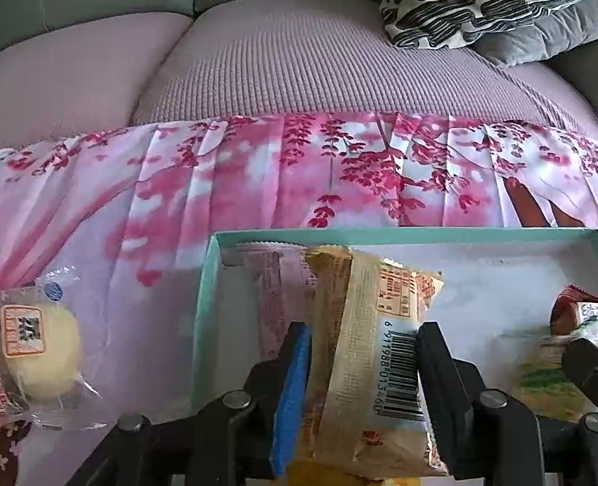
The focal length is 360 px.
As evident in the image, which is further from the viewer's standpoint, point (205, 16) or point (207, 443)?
point (205, 16)

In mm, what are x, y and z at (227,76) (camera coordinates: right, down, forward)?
(-93, -200, 400)

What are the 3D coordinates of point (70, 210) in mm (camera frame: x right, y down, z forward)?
(-190, -26, 251)

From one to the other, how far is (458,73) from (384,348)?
0.456 metres

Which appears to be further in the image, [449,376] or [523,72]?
[523,72]

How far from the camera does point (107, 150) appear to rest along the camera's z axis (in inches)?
11.66

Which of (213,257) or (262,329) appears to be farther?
(213,257)

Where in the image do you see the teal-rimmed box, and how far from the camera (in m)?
(398, 238), 0.216 m

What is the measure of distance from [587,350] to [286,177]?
23.1 centimetres

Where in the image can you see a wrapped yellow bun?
[35, 354]

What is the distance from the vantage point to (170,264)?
225 millimetres

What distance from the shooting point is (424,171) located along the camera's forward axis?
0.946ft

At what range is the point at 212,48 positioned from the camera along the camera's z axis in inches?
17.94

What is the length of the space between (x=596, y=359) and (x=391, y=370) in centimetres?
9.9

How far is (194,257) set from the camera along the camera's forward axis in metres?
0.228

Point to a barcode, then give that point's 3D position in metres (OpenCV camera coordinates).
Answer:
[400,375], at (0.030, 0.041, 0.102)

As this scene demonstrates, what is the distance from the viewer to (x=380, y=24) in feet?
1.653

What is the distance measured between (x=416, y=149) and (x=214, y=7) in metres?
0.677

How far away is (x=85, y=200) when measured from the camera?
257 millimetres

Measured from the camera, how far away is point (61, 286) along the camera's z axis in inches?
8.27
